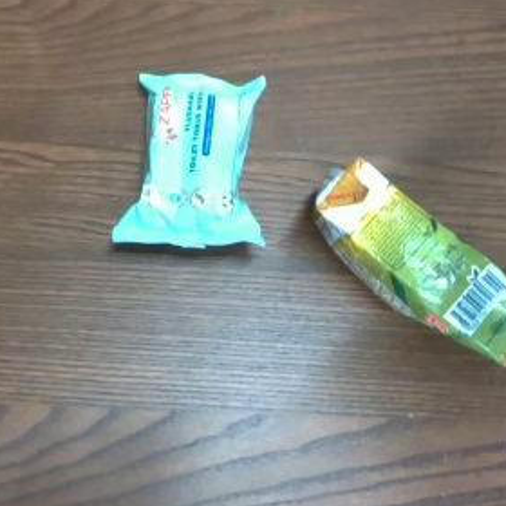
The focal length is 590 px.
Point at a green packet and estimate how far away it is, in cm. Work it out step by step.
Location: (423, 270)
Opposite edges: (399, 309), (457, 235)
Size in pixels = √((457 - 399)² + (309 - 235)²) = 94 px
True size ≈ 5.0 cm
Distance from the camera = focal length · true size / size in pixels = 590 · 5.0 / 94 = 31.4 cm
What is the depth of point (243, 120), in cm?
36.7
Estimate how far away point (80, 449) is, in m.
0.313
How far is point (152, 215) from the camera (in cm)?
34.1
